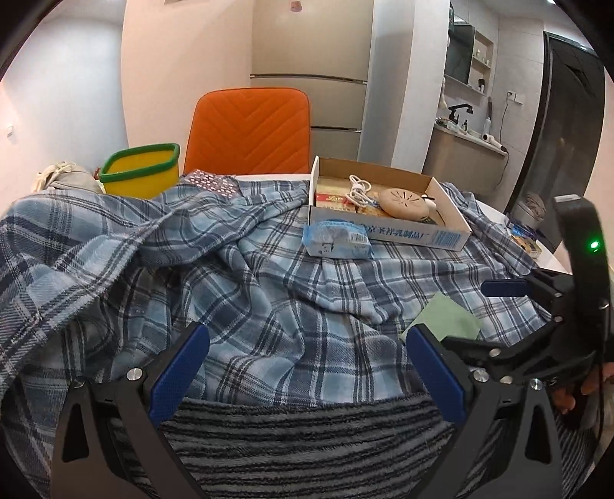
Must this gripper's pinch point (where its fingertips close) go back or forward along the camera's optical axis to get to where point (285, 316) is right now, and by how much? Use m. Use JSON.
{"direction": "forward", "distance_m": 0.074}

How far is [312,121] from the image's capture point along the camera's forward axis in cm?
92.5

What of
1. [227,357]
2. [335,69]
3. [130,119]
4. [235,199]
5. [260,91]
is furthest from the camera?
[130,119]

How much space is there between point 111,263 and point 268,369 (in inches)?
4.88

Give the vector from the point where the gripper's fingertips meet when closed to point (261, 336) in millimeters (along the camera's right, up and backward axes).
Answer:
(-36, -32, -54)

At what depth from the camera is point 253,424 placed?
0.112 m

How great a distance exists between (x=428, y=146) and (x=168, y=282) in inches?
56.50

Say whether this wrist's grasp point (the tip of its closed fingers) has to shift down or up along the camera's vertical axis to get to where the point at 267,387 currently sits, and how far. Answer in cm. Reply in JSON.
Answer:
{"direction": "down", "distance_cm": 5.7}

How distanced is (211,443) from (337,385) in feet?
0.339

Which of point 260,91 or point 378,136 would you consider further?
point 378,136

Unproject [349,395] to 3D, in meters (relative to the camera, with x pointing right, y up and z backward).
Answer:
(0.033, -0.107, -0.156)

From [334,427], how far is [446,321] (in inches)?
6.40

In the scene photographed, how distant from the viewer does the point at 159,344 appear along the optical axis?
14.0 cm

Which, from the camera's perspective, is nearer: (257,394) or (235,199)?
(257,394)

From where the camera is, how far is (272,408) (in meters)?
0.122

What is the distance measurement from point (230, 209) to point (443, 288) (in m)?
0.298

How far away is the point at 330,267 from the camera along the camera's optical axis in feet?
0.848

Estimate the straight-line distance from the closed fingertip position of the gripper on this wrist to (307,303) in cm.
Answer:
8.4

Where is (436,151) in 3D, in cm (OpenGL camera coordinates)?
(81.1, 65.1, -120.6)

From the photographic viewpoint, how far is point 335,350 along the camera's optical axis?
0.183 metres

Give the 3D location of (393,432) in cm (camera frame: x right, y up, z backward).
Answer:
(5.1, -10.3, -10.2)

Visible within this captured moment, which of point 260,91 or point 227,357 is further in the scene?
point 260,91

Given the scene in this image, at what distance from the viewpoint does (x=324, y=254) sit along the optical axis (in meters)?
0.267

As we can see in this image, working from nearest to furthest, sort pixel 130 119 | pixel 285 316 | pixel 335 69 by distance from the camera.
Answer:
1. pixel 285 316
2. pixel 335 69
3. pixel 130 119

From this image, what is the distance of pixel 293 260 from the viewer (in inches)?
10.61

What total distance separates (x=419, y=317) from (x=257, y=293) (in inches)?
6.17

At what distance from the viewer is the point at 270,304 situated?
0.197m
